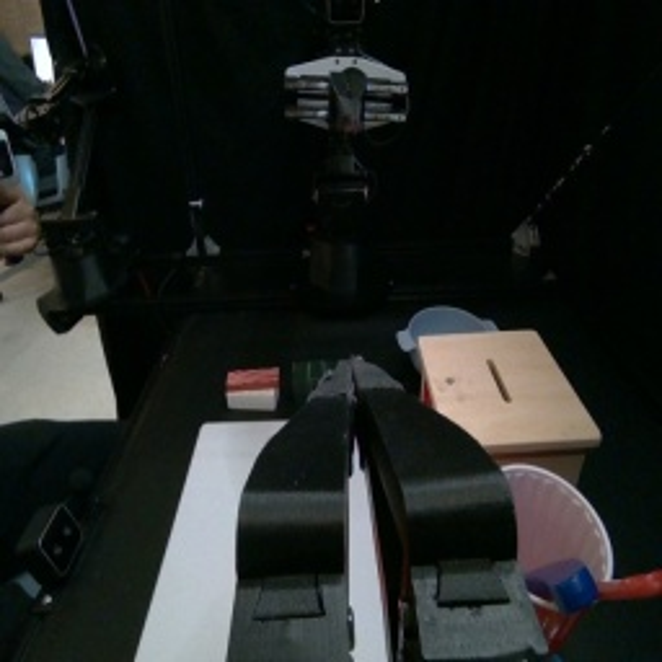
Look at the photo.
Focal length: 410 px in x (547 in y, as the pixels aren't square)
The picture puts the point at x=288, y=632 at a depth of 66 mm.
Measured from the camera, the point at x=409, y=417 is 97 mm away.
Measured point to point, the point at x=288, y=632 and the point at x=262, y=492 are 18 mm apart.
